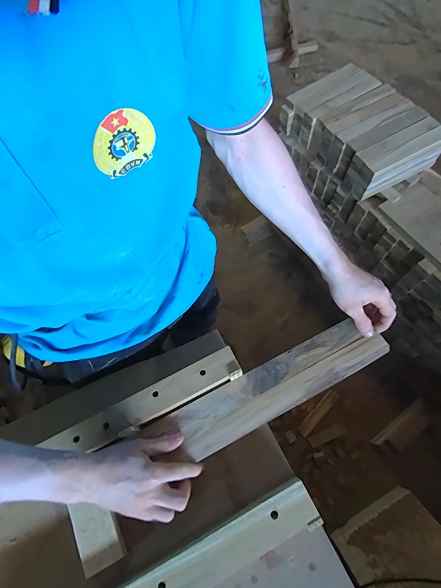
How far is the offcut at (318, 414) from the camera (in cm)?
117.4
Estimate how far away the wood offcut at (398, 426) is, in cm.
104.7
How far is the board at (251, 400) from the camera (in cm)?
47.0
